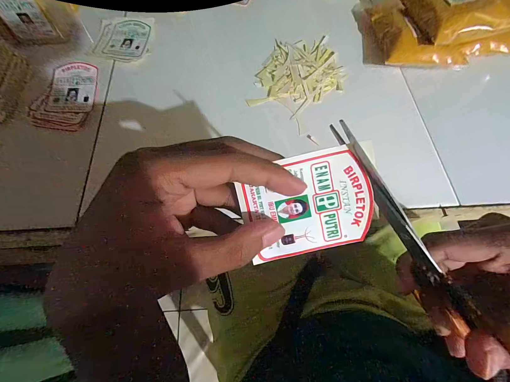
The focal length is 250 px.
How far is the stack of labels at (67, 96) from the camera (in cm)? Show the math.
Edges: (28, 108), (93, 108)
Real size ≈ 7.6 cm
Size in the image = 93 - 28 = 65 px
Depth = focal length * real size / size in the image = 250 * 7.6 / 65 = 29.2 cm
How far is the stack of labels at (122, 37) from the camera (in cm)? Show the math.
Edges: (95, 42), (149, 42)
Real size ≈ 7.6 cm
Size in the image = 149 - 95 = 54 px
Depth = focal length * real size / size in the image = 250 * 7.6 / 54 = 35.2 cm
